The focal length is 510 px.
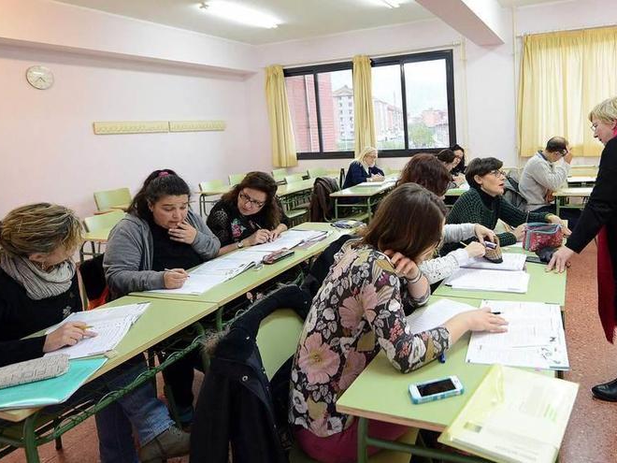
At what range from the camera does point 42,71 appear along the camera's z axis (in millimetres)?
5616

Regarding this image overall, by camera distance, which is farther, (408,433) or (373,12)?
(373,12)

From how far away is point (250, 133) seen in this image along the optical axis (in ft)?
28.7

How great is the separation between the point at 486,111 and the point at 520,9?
1.32m

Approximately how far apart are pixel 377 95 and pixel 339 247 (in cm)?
607

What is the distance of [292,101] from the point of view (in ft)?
27.6

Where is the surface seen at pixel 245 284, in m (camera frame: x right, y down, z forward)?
(-0.26, 0.22, 2.16)

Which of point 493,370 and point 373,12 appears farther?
point 373,12

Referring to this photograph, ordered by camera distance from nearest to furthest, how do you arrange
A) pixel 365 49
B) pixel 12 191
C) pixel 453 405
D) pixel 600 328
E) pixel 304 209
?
pixel 453 405, pixel 600 328, pixel 12 191, pixel 304 209, pixel 365 49

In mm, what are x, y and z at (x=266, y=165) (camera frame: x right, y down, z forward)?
(-702, -1136, 8765)

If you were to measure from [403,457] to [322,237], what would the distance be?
1778 millimetres

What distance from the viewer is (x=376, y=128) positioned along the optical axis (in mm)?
7719

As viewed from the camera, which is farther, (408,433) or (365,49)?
(365,49)

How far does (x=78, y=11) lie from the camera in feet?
18.4

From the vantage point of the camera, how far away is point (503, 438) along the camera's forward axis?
3.27 feet

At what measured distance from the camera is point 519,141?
6632mm

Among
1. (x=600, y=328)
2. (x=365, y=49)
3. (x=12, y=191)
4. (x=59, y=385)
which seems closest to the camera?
(x=59, y=385)

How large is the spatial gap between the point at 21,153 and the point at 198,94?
9.43 ft

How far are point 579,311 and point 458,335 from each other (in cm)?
248

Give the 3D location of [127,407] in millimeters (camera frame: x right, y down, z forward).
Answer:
(-653, 638, 1891)

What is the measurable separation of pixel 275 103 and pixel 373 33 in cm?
191

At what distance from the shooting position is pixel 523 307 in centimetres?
161

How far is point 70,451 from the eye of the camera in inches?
90.0
